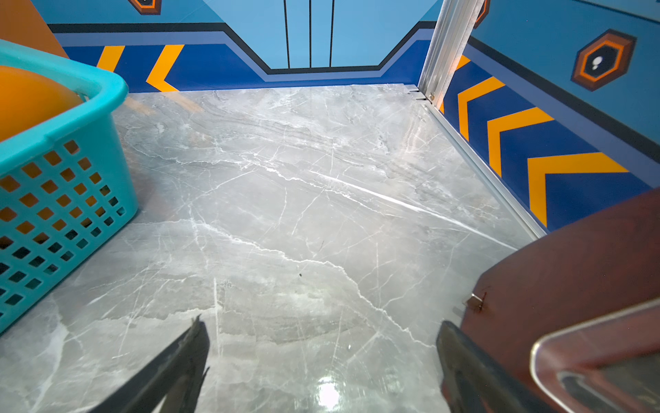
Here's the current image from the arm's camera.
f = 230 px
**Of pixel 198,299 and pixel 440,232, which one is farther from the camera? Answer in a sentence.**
Between pixel 440,232 and pixel 198,299, the object deeper in the scene is pixel 440,232.

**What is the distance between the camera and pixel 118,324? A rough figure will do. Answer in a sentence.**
The z-distance from the camera to pixel 118,324 is 159 mm.

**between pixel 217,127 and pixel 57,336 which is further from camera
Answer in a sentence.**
Between pixel 217,127 and pixel 57,336, the more distant from the lens is pixel 217,127.

